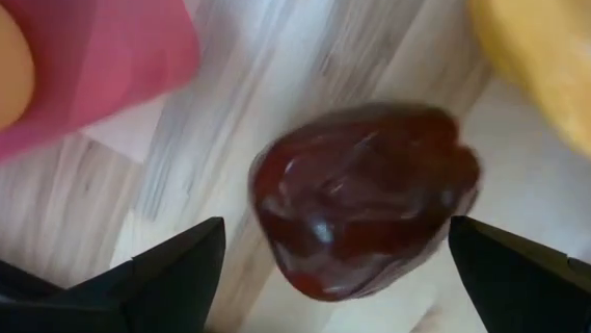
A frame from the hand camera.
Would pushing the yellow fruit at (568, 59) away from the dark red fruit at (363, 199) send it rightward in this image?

yes

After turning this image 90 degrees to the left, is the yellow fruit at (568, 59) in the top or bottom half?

top

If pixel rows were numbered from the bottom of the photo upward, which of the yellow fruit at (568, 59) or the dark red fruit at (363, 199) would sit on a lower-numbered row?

the dark red fruit

